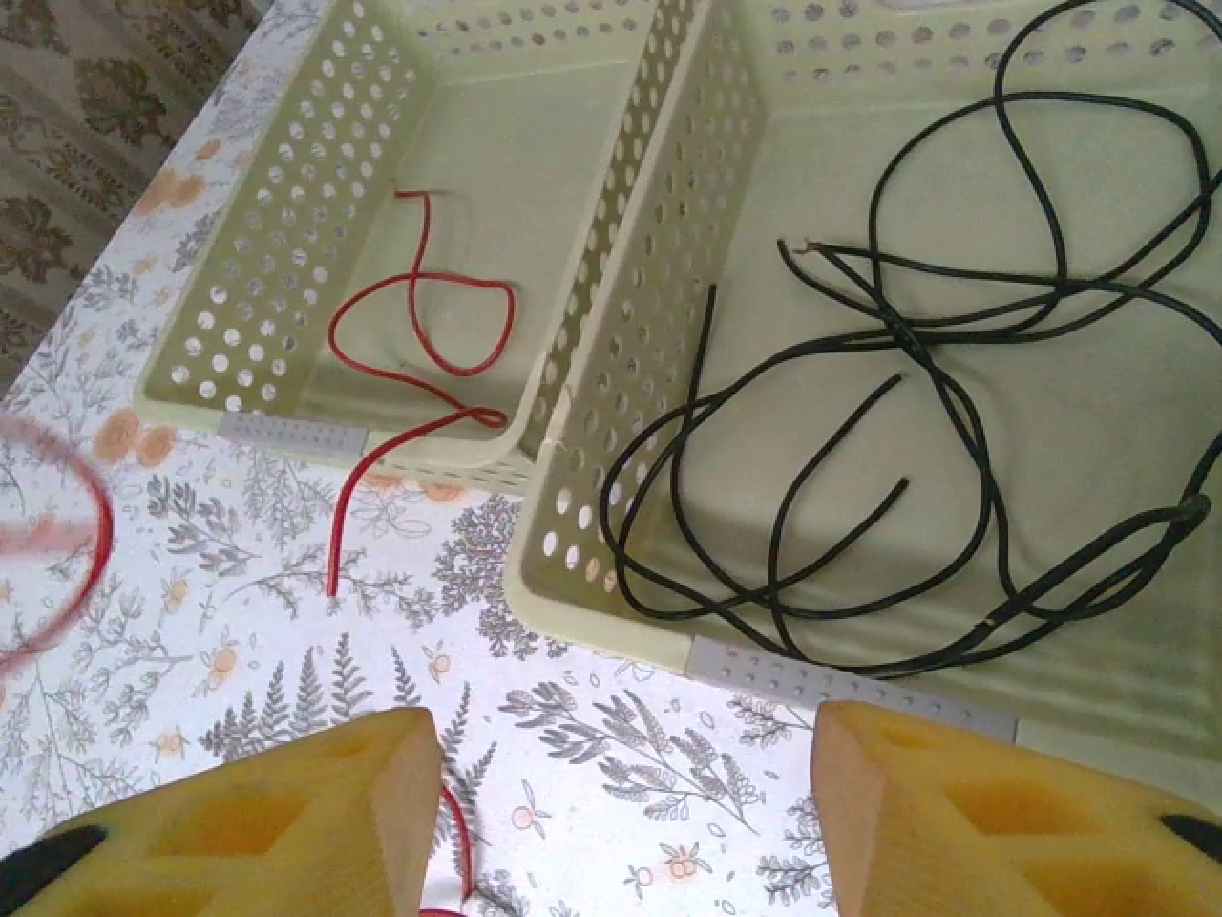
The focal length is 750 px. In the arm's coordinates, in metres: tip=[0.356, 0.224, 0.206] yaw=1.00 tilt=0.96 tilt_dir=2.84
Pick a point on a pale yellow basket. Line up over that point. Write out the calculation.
Pale yellow basket: at (510, 109)
Spot straight below the gripper: (817, 797)
Error right in the picture ≈ -0.129 m
Error up in the picture ≈ 0.378 m
Picture right, in the arm's axes = (cos(yaw), sin(yaw)) = (cos(1.00), sin(1.00)) = (0.540, 0.841)
Picture up, in the arm's axes = (-sin(yaw), cos(yaw)) = (-0.841, 0.540)
Move = error right × picture right + error up × picture up = -0.129 × (0.540, 0.841) + 0.378 × (-0.841, 0.540) = (-0.388, 0.096) m
Goal = tip + move = (0.356, 0.224) + (-0.388, 0.096) = (-0.032, 0.320) m
Distance to move = √((-0.388)² + 0.096²) = 0.400 m
Lined up already (within 0.02 m)? 0.400 ≥ 0.02, so no
